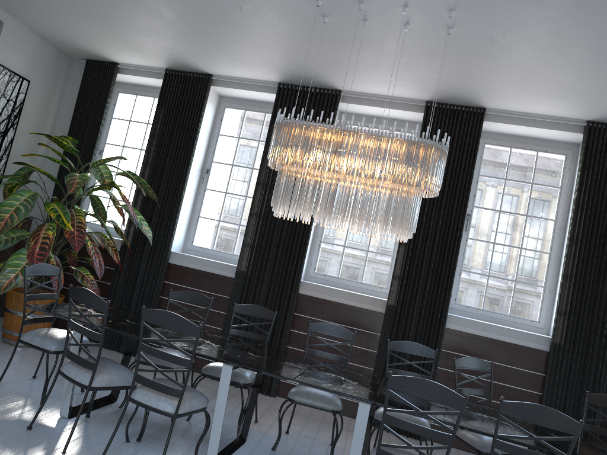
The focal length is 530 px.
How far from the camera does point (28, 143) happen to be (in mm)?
6257

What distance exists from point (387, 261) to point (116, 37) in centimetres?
376

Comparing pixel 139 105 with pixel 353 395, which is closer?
pixel 353 395

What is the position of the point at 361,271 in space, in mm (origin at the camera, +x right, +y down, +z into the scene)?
(642, 717, 5772)

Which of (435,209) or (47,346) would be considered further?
(435,209)

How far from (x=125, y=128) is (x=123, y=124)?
6 cm

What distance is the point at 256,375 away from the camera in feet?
13.1

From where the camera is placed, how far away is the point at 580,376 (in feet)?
15.6

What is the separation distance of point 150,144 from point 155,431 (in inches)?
134

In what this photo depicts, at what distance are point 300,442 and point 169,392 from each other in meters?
1.57

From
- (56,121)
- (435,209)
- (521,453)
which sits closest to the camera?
(521,453)

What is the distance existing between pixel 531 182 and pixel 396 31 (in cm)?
242

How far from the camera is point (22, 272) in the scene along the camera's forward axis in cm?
473

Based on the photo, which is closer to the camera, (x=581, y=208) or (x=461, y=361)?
(x=461, y=361)

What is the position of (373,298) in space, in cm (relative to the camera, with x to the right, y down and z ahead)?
(71, 94, 534)

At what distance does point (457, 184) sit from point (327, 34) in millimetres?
2016

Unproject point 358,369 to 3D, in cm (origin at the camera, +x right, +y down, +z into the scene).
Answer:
(56, 164, 527)

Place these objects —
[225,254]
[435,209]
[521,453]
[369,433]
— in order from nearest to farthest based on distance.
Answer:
[521,453] → [369,433] → [435,209] → [225,254]

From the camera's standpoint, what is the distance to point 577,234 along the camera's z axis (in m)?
4.94

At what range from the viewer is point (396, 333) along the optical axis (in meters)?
5.20

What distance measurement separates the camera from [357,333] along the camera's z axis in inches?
210

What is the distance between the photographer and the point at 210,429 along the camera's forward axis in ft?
13.3

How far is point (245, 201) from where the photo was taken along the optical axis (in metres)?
6.21
